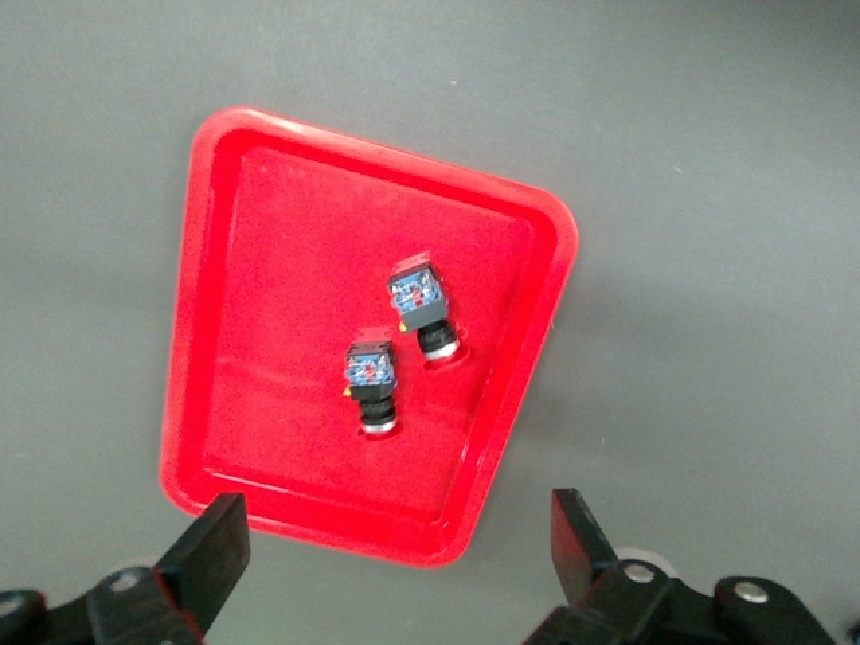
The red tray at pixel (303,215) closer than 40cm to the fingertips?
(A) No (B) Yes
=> B
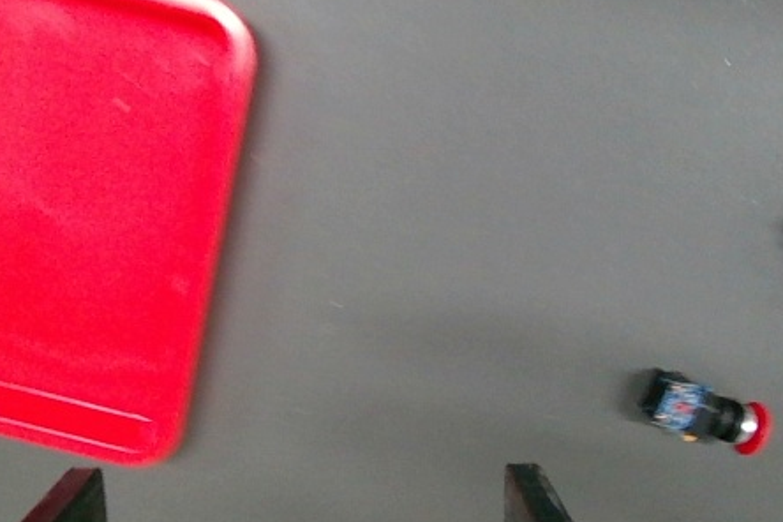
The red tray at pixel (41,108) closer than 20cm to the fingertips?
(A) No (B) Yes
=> A
